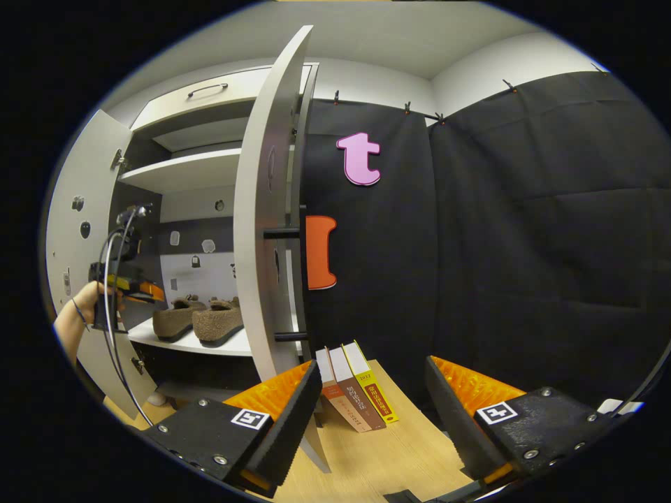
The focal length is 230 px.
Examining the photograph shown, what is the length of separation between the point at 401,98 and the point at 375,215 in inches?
35.94

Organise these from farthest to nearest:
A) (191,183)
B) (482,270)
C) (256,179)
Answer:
1. (482,270)
2. (191,183)
3. (256,179)

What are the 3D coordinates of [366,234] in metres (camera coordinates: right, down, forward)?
(0.125, -0.079, 0.895)

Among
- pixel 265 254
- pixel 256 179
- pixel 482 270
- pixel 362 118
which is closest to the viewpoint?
pixel 256 179

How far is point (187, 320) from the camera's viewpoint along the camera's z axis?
1.607 feet

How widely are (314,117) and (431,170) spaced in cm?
64.8

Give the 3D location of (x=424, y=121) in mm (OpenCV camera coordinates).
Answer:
(470, -846, 995)

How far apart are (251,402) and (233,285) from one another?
685 millimetres

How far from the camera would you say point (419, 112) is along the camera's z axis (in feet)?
3.321

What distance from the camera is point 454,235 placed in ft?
3.072

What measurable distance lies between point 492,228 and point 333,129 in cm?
85.0

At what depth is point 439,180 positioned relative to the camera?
3.232 ft

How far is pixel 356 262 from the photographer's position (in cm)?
88.2

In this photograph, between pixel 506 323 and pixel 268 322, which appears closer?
pixel 268 322

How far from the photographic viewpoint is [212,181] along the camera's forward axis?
0.604 m

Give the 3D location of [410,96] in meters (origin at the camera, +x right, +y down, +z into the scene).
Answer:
(0.417, -1.113, 1.023)

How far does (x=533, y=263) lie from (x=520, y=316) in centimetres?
22.7

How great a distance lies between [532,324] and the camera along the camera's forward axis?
0.509 m

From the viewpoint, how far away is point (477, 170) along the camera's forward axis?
777 mm

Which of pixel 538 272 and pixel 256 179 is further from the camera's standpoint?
pixel 538 272

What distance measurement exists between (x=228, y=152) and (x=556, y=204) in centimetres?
96.1

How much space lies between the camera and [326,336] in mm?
855

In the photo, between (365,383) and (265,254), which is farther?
(365,383)
